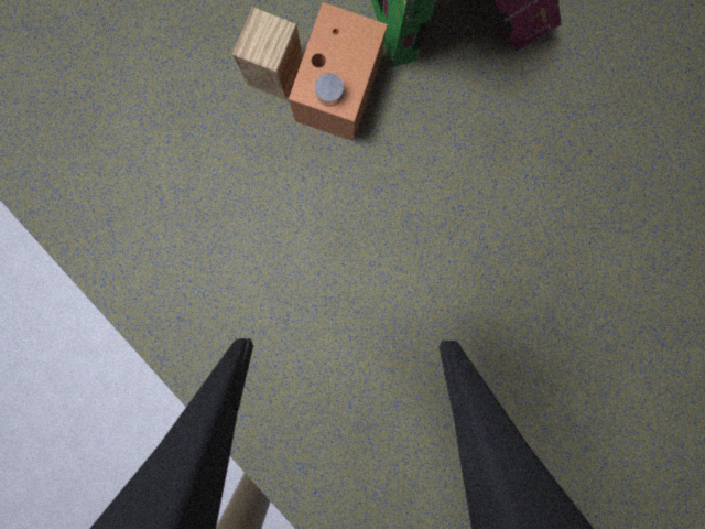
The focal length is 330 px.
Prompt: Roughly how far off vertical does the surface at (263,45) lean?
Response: 90°

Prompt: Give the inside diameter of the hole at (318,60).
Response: 1.5 cm

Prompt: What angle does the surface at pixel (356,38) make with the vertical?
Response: 90°

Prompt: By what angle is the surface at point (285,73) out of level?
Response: 90°

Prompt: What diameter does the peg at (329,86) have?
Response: 2.8 cm

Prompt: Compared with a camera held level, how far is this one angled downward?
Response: 87°

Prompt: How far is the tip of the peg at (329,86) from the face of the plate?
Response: 1.1 cm

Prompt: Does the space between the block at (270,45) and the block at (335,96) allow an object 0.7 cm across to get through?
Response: yep

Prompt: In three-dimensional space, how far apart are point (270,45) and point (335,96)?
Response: 8.5 cm

